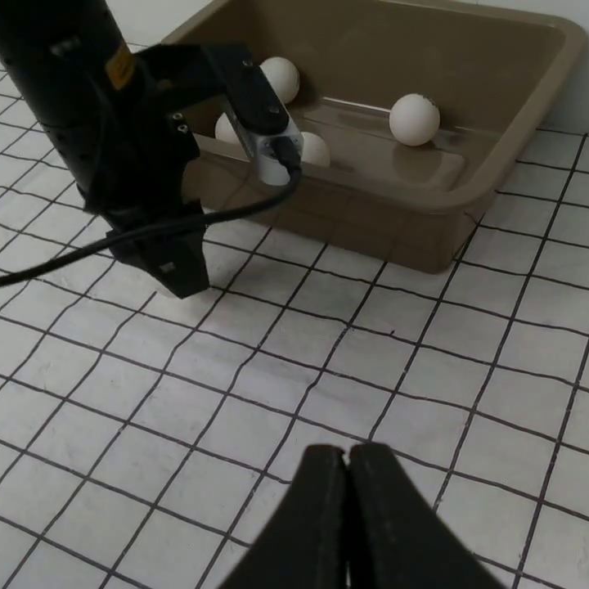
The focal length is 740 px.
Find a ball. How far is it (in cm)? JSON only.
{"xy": [415, 113], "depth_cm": 59.3}
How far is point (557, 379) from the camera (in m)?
0.443
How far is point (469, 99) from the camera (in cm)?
60.7
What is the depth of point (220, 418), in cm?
45.7
